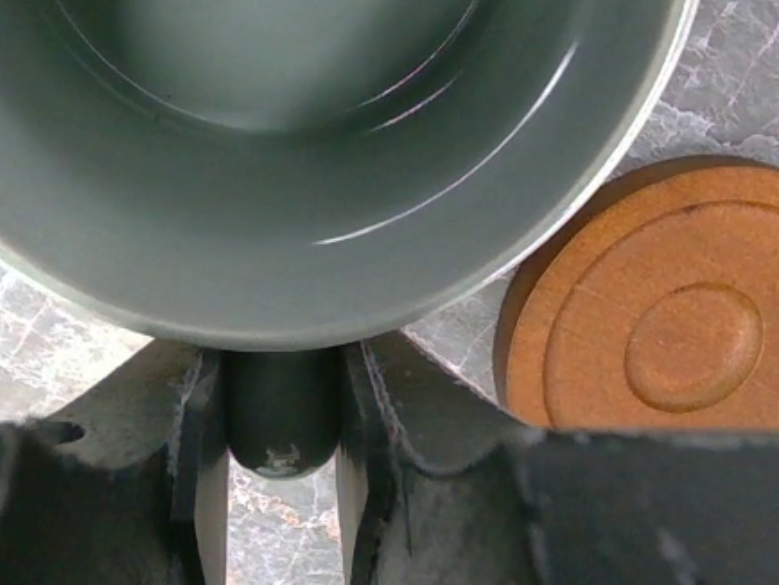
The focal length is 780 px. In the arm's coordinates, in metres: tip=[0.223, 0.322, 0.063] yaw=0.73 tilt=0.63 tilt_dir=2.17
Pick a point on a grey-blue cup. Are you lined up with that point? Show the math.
Grey-blue cup: at (259, 8)
Spot straight below the gripper: (287, 285)
Gap right in the picture ≈ -0.004 m
Gap up in the picture ≈ 0.052 m
Picture right, in the arm's axes = (cos(yaw), sin(yaw)) = (cos(0.73), sin(0.73)) = (0.745, 0.667)
Picture up, in the arm's axes = (-sin(yaw), cos(yaw)) = (-0.667, 0.745)
Move = gap right * picture right + gap up * picture up = -0.004 * (0.745, 0.667) + 0.052 * (-0.667, 0.745) = (-0.038, 0.036) m
Target = tip + move = (0.223, 0.322) + (-0.038, 0.036) = (0.185, 0.358) m
Distance to move = sqrt((-0.038)^2 + 0.036^2) = 0.052 m
Lined up (within 0.02 m)? 0.052 >= 0.02, so no
